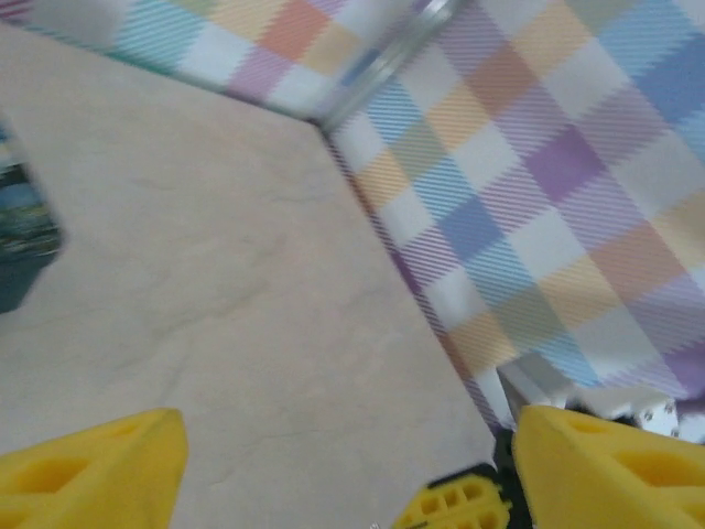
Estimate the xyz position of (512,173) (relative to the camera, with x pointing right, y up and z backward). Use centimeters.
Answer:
(27.0, 15.0, -70.0)

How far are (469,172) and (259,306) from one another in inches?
18.19

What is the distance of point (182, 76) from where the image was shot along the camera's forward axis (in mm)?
599

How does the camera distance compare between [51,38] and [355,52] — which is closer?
[51,38]

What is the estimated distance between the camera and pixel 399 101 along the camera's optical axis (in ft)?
2.62

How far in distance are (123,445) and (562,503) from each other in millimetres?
76

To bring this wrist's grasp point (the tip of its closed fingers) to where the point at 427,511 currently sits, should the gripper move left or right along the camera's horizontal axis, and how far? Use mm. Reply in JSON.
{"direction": "right", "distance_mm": 43}

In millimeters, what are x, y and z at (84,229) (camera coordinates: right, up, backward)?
(-216, 30, -354)

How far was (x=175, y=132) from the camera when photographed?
1.668 feet

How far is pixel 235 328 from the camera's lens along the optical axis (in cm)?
41.4

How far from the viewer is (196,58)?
23.09 inches

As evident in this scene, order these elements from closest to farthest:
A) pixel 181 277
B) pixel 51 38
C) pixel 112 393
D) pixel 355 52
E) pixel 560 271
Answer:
pixel 112 393
pixel 181 277
pixel 51 38
pixel 560 271
pixel 355 52

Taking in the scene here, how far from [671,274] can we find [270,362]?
1.831 feet

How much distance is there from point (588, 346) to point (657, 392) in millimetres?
533

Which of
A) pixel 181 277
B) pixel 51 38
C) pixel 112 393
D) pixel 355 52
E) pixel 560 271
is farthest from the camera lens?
pixel 355 52

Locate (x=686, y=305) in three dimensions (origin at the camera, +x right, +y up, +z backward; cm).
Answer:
(46.7, -5.5, -58.6)

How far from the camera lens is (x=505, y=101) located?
0.70 m

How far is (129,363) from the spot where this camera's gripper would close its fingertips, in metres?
0.28

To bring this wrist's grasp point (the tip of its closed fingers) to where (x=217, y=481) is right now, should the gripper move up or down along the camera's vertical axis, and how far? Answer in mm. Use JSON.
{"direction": "down", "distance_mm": 126}

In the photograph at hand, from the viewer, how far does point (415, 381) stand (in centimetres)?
58.9

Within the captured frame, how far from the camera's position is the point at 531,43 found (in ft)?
2.20

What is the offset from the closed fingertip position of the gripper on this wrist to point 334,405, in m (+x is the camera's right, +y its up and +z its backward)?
(-0.013, -0.110, -0.360)

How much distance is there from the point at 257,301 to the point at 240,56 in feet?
1.26

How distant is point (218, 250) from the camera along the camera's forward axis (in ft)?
1.49

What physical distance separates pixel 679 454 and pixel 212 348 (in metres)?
0.36

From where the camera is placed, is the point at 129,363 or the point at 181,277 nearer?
the point at 129,363
